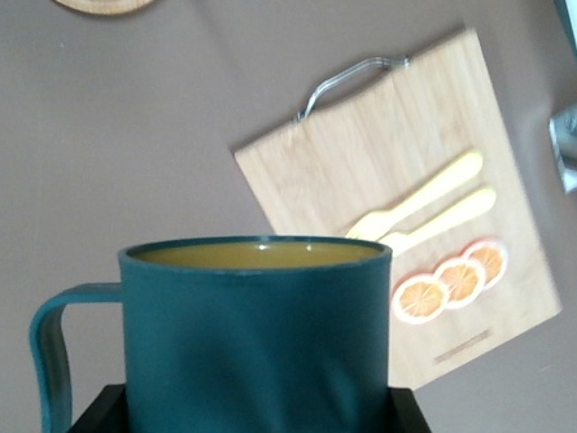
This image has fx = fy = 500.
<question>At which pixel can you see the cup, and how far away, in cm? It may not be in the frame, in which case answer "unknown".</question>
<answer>x=254, y=355, 10.9 centimeters</answer>
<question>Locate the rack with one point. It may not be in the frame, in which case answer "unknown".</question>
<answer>unknown</answer>
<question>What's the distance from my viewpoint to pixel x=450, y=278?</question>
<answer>51.1 centimeters</answer>
